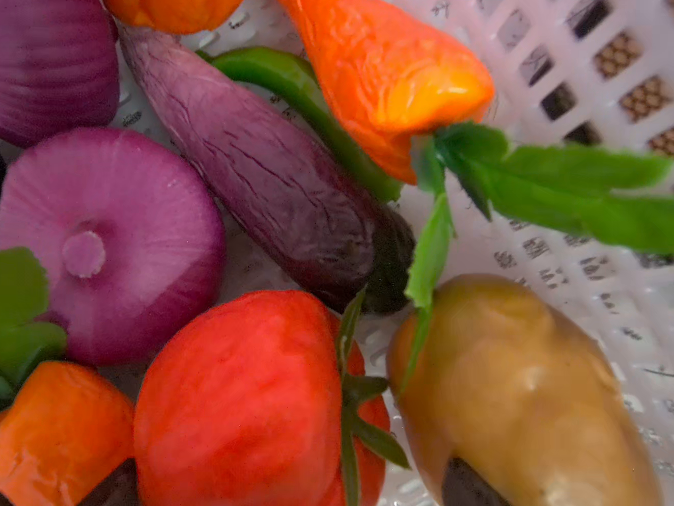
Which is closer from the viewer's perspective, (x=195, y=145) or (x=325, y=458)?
(x=325, y=458)

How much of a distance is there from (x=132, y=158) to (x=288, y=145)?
47mm

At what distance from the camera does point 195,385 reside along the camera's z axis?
7.1 centimetres

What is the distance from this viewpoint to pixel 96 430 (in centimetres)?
8.5

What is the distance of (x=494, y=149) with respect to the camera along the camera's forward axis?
0.265ft

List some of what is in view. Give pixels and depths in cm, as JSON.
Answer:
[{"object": "red tomato", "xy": [245, 437], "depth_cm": 6.7}]

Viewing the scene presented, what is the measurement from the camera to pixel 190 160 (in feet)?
0.394

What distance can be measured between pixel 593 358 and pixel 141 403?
11.7 cm

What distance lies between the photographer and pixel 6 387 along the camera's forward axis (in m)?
0.080

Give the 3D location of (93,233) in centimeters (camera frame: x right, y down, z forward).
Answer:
(-6.5, -0.5, 8.4)

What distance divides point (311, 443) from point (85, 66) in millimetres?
133

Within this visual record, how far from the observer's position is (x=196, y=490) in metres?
0.065

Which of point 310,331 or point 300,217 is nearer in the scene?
point 310,331

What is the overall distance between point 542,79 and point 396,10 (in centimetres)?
4.2

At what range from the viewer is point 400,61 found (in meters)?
0.091

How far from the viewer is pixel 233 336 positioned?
0.077 m

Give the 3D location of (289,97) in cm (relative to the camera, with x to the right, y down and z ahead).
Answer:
(-1.8, -5.3, 12.8)
